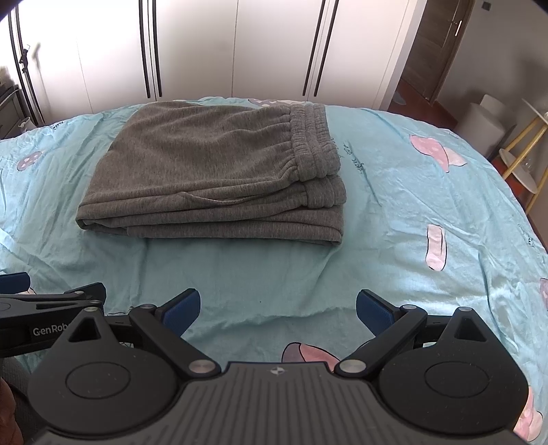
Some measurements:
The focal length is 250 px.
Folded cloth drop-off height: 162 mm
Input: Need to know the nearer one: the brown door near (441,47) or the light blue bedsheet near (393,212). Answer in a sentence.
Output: The nearer one is the light blue bedsheet.
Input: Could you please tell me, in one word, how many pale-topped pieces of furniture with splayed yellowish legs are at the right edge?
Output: One
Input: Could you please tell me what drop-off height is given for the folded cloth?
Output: 162 mm
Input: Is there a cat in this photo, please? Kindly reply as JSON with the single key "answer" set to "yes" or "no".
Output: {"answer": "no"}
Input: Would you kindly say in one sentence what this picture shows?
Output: A folded grey cloth lies on a light blue sheet with pink patterns, with tall white panels behind it and black equipment in the foreground.
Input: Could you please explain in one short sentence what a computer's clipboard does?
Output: It temporarily holds data you copy or cut so that you can paste it elsewhere.
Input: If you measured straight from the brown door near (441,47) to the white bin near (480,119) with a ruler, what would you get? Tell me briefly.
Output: 118.5 centimetres or so.
